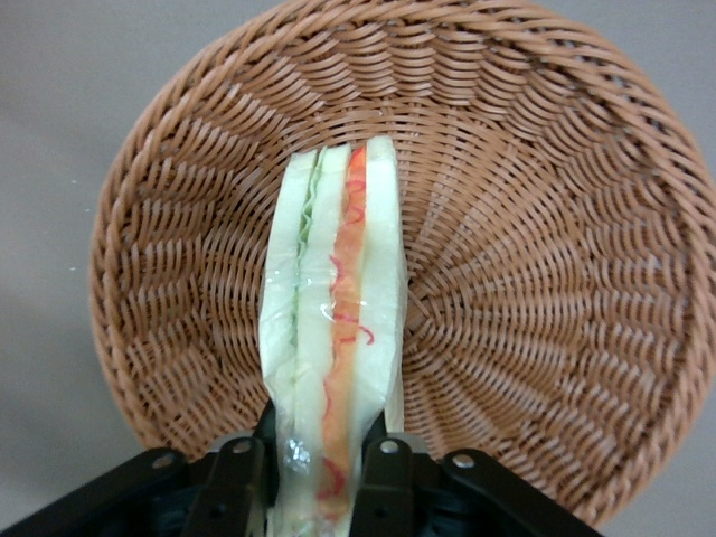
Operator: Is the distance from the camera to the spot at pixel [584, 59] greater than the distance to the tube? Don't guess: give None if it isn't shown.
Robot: None
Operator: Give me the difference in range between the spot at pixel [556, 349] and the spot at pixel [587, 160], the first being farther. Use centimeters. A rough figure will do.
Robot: about 4 centimeters
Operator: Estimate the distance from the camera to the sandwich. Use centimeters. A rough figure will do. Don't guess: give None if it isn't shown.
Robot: about 14 centimeters
